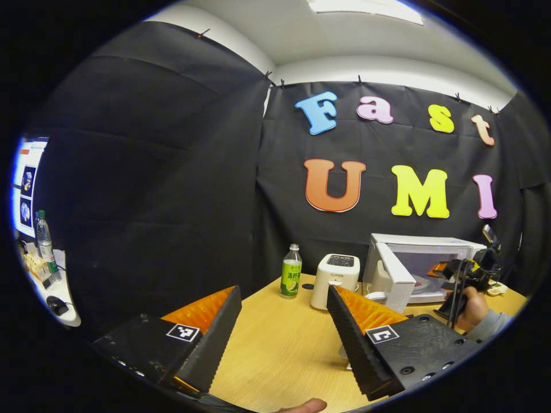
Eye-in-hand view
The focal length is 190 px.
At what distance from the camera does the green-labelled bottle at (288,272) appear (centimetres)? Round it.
Close to 49 centimetres.
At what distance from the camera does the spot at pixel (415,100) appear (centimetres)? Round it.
Close to 68 centimetres.
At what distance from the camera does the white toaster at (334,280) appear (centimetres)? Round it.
Close to 41 centimetres.
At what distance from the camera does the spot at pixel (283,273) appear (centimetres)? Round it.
Close to 51 centimetres.
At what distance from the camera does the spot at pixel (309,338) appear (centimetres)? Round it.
Close to 30 centimetres.
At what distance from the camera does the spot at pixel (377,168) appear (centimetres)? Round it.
Close to 77 centimetres.
